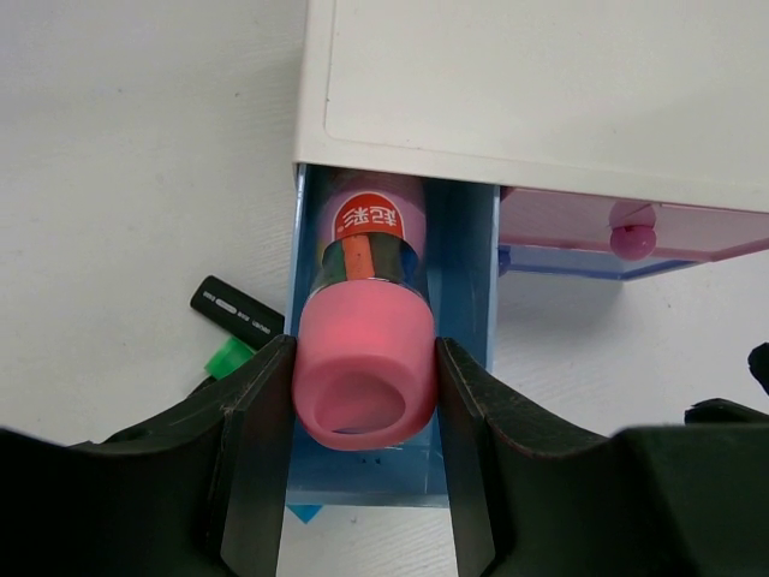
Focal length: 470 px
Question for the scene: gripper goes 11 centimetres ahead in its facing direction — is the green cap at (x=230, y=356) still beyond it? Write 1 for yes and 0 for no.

0

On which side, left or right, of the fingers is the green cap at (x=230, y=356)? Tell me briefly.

The answer is left.

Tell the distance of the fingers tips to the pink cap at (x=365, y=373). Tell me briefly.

Approximately 3 centimetres.

